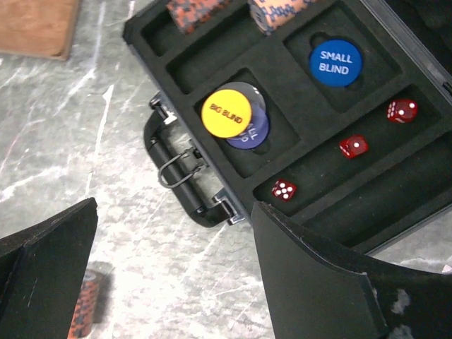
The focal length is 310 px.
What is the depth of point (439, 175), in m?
0.282
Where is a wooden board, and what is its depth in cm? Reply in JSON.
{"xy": [24, 27], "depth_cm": 40.7}
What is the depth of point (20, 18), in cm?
40.9
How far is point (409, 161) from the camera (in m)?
0.287
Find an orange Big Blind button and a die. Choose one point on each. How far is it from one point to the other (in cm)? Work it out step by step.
Orange Big Blind button: pixel (226, 107), depth ≈ 30.2 cm
Die: pixel (402, 109), depth ≈ 27.5 cm
Gap in the image plane ≈ 15.7 cm
Depth gap = 30.2 - 27.5 = 2.7 cm
Distance = √(gap in the image plane² + depth gap²) = √(15.7² + 2.7²) = 15.9 cm
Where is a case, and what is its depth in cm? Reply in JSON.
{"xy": [369, 197], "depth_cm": 29.3}
